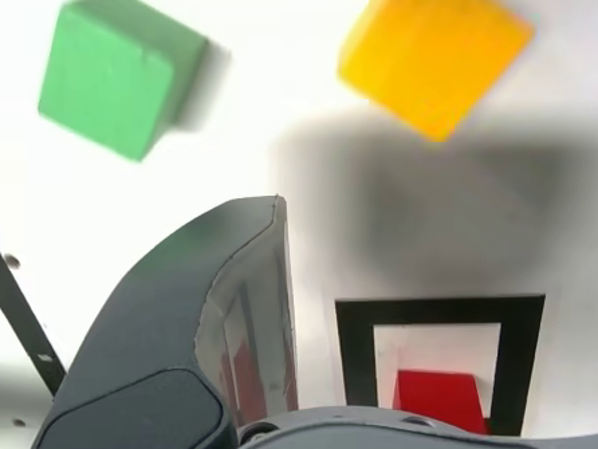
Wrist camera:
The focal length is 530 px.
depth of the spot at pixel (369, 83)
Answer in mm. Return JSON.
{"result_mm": 161}

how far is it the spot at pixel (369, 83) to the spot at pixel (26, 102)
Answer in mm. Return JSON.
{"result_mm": 149}

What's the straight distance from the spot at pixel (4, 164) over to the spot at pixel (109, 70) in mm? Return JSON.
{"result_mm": 105}

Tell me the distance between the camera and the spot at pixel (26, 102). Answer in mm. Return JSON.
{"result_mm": 219}

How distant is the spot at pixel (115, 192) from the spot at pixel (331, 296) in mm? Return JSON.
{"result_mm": 114}

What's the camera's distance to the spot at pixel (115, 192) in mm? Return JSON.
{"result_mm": 238}

